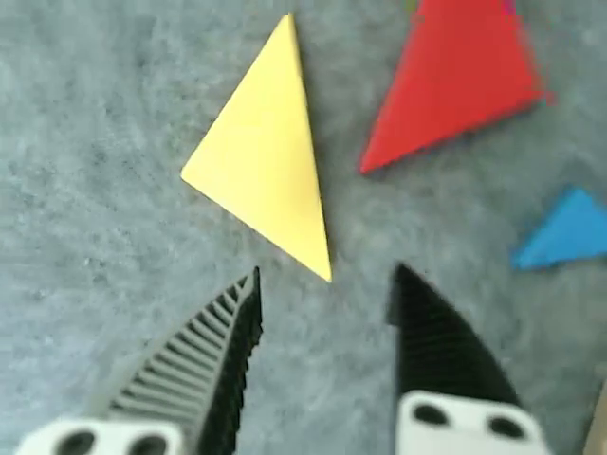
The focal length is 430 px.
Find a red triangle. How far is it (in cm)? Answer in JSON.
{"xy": [455, 80], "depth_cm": 14.2}
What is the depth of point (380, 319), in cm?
16.4
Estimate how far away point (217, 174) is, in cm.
15.2
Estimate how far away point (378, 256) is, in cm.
15.7
